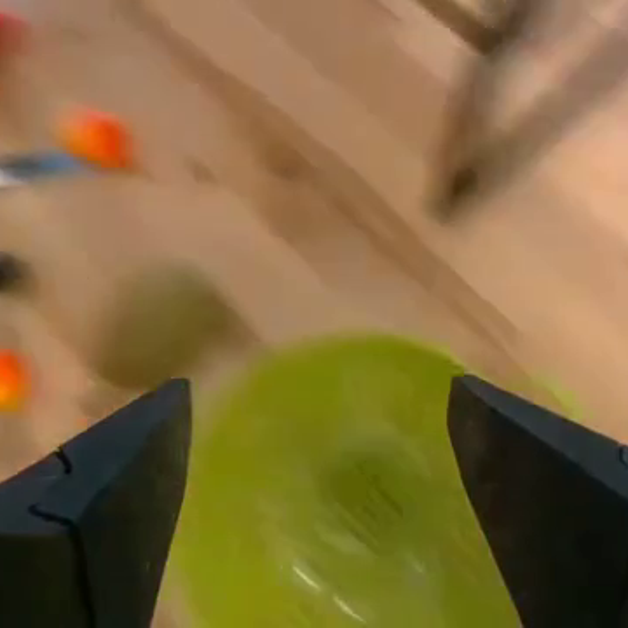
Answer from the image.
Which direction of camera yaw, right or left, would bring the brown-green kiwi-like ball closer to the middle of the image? left
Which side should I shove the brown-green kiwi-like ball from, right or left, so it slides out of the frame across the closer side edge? right
